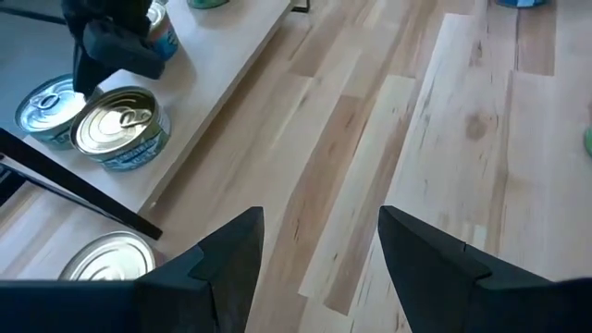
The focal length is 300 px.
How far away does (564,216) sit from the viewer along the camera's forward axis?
251mm

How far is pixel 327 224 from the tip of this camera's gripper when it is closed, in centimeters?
17.4

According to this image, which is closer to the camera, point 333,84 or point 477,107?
point 477,107

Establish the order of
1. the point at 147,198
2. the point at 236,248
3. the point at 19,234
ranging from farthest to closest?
1. the point at 19,234
2. the point at 147,198
3. the point at 236,248

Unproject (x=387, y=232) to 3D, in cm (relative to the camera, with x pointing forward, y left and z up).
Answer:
(9.9, -2.9, -2.1)

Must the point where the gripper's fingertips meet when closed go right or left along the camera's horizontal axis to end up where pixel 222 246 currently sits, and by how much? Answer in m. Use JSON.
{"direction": "left", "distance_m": 0.028}

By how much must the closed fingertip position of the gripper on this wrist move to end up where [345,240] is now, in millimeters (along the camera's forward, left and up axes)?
(159, -32, -45)

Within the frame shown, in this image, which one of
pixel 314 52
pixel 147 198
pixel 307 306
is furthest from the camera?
pixel 314 52

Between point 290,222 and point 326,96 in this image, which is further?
point 326,96

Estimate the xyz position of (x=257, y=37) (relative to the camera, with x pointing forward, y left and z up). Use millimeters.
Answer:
(377, 51, 166)

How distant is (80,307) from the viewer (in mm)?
35

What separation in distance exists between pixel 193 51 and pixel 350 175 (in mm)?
255

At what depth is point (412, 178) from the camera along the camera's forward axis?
292 mm

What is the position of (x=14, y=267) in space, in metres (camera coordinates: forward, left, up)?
(0.299, 0.286, -0.100)

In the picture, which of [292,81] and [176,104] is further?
[292,81]

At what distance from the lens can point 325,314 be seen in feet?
0.784

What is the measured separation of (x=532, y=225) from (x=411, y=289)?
0.238 meters

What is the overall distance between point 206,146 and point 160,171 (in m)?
0.076

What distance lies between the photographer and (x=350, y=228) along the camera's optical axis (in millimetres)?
275

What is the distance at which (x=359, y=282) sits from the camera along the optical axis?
0.248m

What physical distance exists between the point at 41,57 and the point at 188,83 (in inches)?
103.87

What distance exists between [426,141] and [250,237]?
10.91 inches

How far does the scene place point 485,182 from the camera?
0.278 meters

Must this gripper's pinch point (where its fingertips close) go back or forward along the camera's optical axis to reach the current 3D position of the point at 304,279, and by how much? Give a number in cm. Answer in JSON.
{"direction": "forward", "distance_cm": 14.6}

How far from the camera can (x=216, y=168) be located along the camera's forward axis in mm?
333

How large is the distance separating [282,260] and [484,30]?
38.6cm

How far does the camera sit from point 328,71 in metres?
0.390
